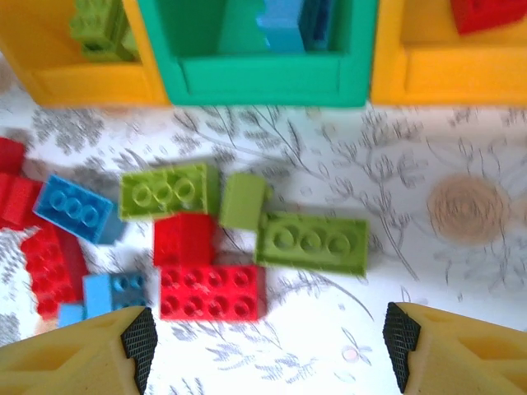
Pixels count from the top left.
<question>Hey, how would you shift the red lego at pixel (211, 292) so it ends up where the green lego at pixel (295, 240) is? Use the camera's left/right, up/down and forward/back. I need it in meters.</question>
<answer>Right 0.049 metres; up 0.030 metres; forward 0.001 metres</answer>
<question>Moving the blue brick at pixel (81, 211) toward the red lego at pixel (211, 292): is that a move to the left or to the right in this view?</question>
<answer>Right</answer>
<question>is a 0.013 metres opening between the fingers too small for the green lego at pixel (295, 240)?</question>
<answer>Yes</answer>
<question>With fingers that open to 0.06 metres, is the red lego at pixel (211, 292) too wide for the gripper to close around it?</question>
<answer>No</answer>
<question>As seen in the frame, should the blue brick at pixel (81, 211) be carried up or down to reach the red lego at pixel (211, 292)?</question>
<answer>Down</answer>
